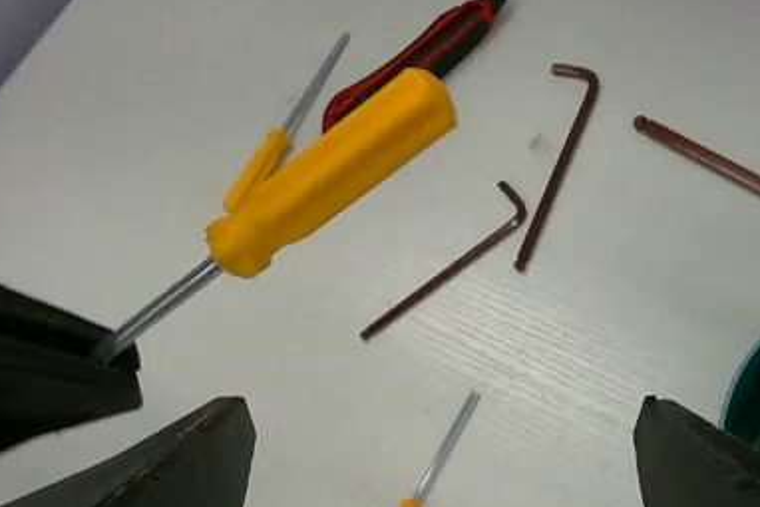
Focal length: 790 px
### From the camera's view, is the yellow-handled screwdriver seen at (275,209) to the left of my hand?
Yep

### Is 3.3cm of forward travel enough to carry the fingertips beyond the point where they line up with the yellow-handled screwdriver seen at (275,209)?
Nope

